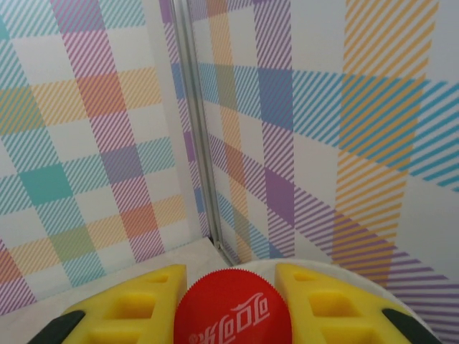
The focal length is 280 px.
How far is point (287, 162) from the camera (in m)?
0.45
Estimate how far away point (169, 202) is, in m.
0.81
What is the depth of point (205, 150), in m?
0.77
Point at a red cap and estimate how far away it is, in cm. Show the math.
Position in the image: (233, 290)
Edge pixels: (178, 306), (286, 306)
Size in the image = 286 − 178 = 108 px
Actual size ≈ 2.7 cm
Distance = focal length × actual size ÷ size in the image = 280 × 2.7 ÷ 108 = 7.0 cm
